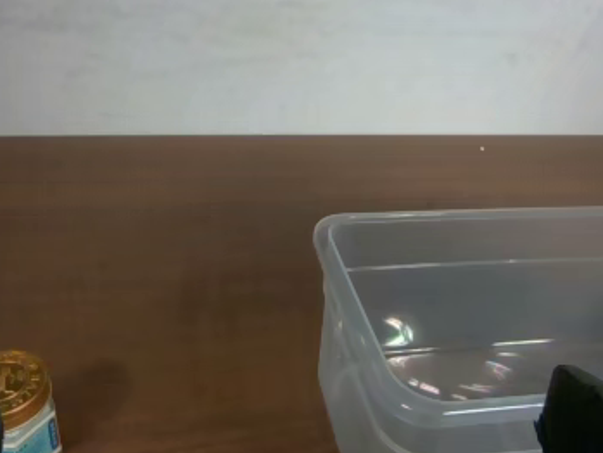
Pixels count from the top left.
[request] Where would you grab the small gold-lidded jar located at (16, 369), its right or left side, to pull it out toward the nearest side edge of the image?
[reply] Left
[request] Moving sideways, through which edge could the container located at (479, 296) leave the frame after the shorter trip: right or left?
[reply] Right
